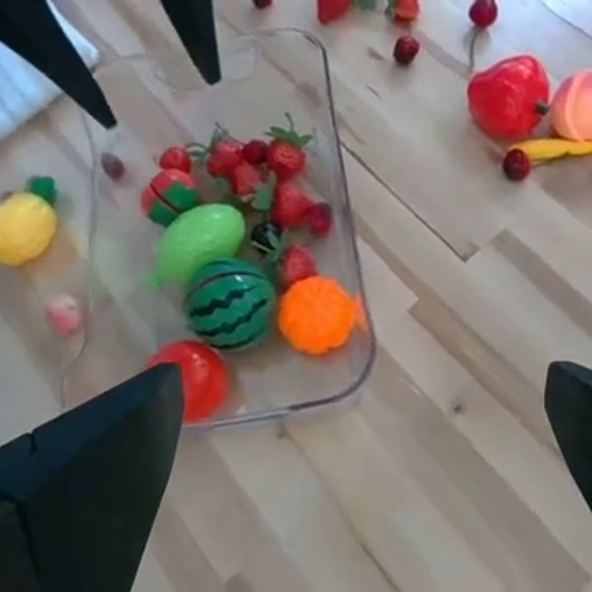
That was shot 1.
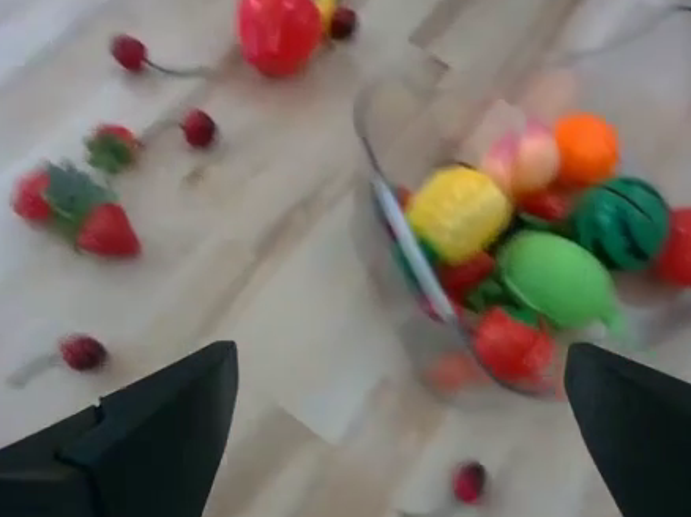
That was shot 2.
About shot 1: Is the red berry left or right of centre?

Right.

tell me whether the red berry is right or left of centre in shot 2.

Left.

